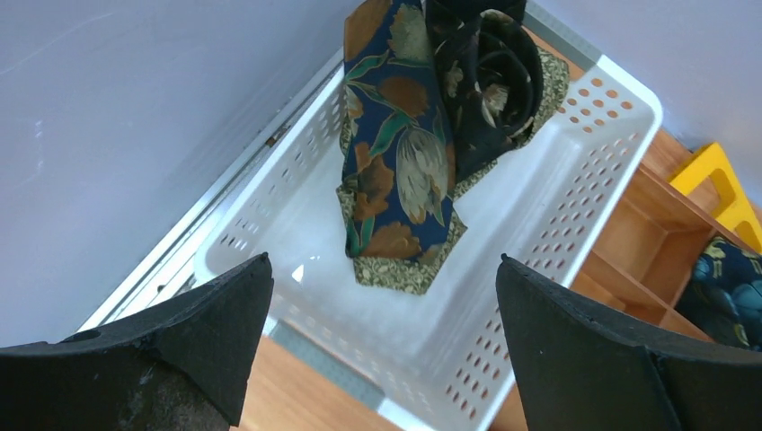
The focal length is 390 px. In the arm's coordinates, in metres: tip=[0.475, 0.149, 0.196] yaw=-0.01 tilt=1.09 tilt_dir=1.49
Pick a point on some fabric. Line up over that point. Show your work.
Fabric: at (398, 175)
Going straight down, the gripper lands at: (356, 278)
Gap right in the picture ≈ 0.021 m
Gap up in the picture ≈ 0.064 m
Picture right, in the arm's axes = (cos(yaw), sin(yaw)) = (cos(-0.01), sin(-0.01)) = (1.000, -0.010)
Picture up, in the arm's axes = (-sin(yaw), cos(yaw)) = (0.010, 1.000)
Move = gap right · picture right + gap up · picture up = 0.021 · (1.000, -0.010) + 0.064 · (0.010, 1.000) = (0.022, 0.064) m
New position = tip + move = (0.475, 0.149) + (0.022, 0.064) = (0.497, 0.213) m
Length of the move = √(0.022² + 0.064²) = 0.068 m
Lined up to begin with (within 0.02 m)? 0.068 ≥ 0.02, so no
